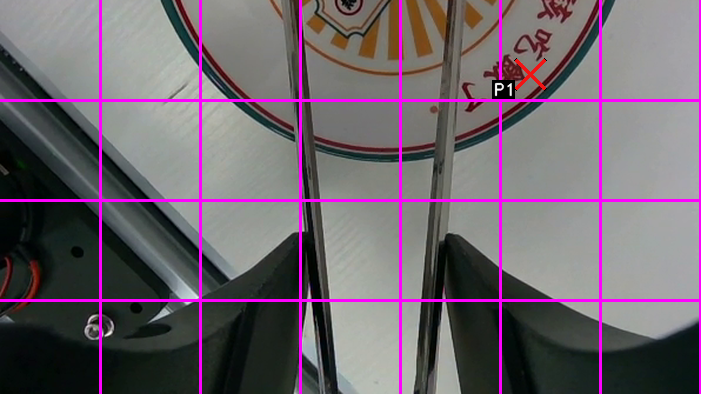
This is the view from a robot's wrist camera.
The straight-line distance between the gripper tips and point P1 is 11.2 centimeters.
